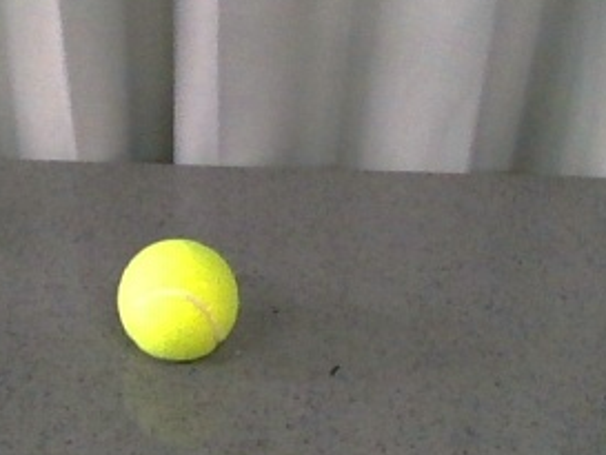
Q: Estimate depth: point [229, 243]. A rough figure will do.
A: 610 mm
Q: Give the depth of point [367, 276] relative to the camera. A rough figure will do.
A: 590 mm
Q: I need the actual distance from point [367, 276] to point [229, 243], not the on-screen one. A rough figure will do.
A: 96 mm
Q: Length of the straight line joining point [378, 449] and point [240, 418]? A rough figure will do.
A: 72 mm
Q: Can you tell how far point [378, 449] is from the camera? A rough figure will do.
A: 464 mm
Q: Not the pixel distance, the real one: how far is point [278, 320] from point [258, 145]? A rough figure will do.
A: 196 mm
